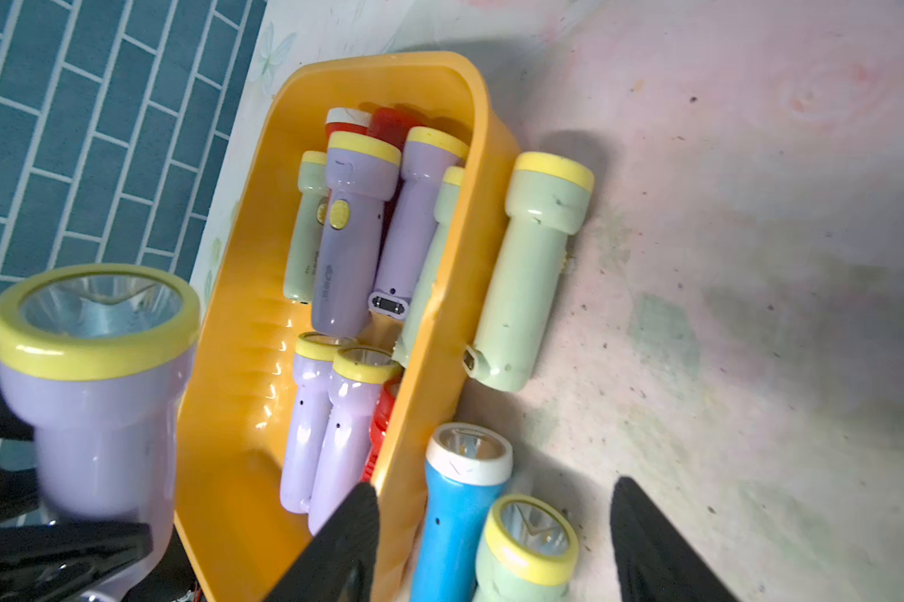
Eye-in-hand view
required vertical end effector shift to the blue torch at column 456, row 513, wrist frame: down 104 millimeters
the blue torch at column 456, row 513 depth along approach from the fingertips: 64 millimeters
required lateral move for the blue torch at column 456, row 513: left
